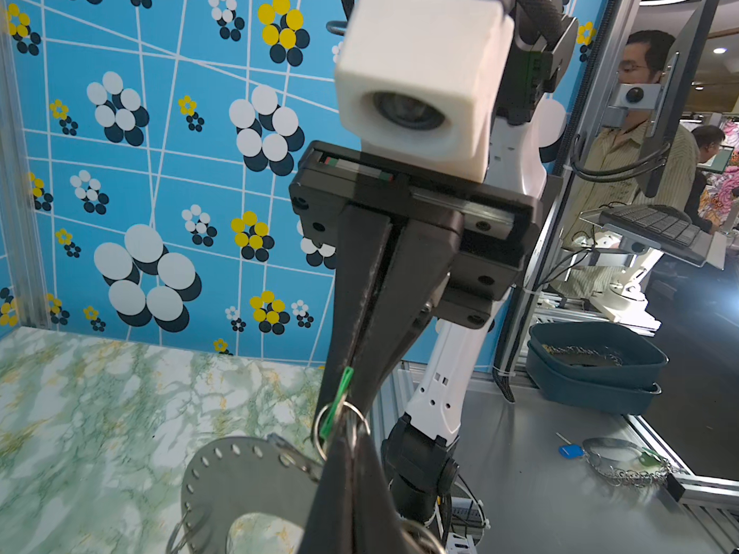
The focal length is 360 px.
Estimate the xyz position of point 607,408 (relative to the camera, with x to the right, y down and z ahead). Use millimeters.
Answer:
(494, 255, 806)

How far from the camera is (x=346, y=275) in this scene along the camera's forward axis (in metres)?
0.13

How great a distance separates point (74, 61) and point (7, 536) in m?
0.66

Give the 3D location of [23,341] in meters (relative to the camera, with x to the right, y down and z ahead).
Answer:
(-0.660, 0.114, 0.642)

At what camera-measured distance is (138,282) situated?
0.73 metres

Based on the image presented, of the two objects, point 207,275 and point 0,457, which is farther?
point 207,275

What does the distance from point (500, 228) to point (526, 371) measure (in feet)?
2.74

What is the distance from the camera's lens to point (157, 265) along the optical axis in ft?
2.36

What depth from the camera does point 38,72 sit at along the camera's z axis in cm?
56.2

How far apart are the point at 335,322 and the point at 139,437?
572 millimetres

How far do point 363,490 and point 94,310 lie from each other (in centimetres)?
90.0

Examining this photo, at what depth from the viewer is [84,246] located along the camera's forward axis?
690 millimetres

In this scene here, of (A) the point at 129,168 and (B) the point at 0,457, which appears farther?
(A) the point at 129,168

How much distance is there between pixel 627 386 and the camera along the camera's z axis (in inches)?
31.12

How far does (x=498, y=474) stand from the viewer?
632 mm

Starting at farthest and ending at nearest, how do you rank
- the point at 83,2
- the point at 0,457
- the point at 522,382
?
the point at 522,382 → the point at 83,2 → the point at 0,457

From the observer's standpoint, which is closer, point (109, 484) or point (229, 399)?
point (109, 484)

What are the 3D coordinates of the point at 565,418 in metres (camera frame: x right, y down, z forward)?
(0.401, 0.270, 0.789)

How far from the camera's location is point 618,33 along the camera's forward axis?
23.59 inches

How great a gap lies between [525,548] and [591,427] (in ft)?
1.15

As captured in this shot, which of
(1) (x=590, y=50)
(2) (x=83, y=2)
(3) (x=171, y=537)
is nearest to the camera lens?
(3) (x=171, y=537)

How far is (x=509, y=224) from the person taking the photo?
0.457 feet

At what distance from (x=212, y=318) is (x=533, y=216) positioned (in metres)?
0.76
